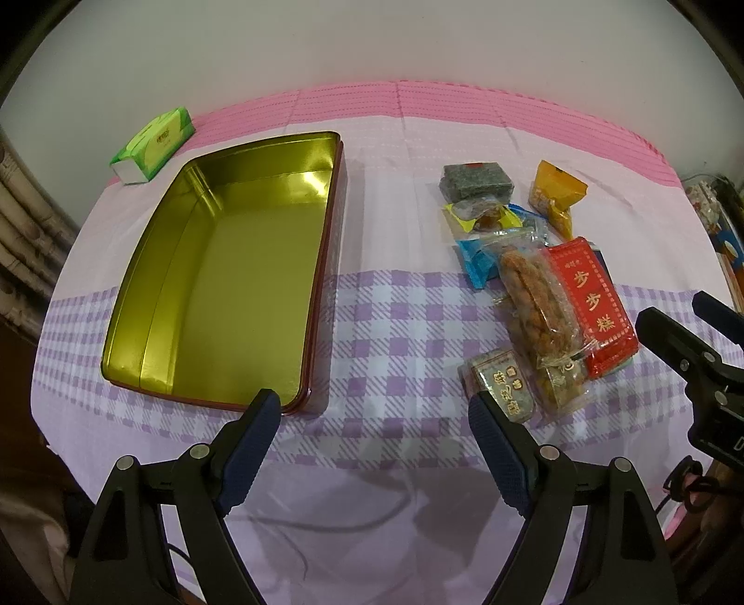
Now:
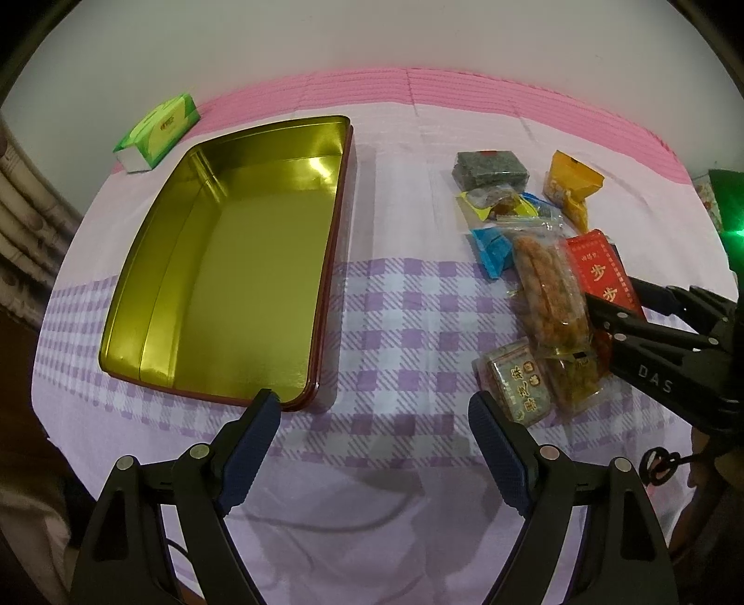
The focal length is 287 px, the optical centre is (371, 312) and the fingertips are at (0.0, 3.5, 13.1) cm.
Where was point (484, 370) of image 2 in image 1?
[469, 375]
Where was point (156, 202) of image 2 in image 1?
[154, 216]
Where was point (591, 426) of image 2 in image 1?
[576, 427]
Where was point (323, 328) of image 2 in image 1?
[314, 337]
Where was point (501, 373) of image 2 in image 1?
[485, 378]
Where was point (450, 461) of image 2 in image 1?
[437, 463]
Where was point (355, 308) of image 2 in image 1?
[345, 319]
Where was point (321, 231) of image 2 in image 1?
[312, 244]
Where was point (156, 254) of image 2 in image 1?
[154, 267]
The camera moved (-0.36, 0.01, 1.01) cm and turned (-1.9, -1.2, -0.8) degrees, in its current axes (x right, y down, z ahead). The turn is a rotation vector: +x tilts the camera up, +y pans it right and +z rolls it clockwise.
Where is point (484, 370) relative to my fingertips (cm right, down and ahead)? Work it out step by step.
In image 1: (469, 375)
Lens distortion: too large to triangulate
Depth ≈ 16.9 cm
Right of the camera ≈ 7.1 cm
Down from the camera ≈ 3.7 cm
From the fingertips = (right, down, depth) - fingertips = (7.1, 3.7, 16.9) - (0.0, 3.5, 13.1) = (7.1, 0.2, 3.8) cm
If I closed now, would that point be between the fingertips? no
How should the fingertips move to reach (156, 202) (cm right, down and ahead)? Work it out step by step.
In image 1: (154, 216)
Lens distortion: too large to triangulate
Depth ≈ 18.0 cm
Right of the camera ≈ -18.5 cm
Down from the camera ≈ -9.4 cm
From the fingertips = (right, down, depth) - fingertips = (-18.5, -9.4, 18.0) - (0.0, 3.5, 13.1) = (-18.5, -12.9, 4.9) cm
If I closed now, would that point be between the fingertips? no
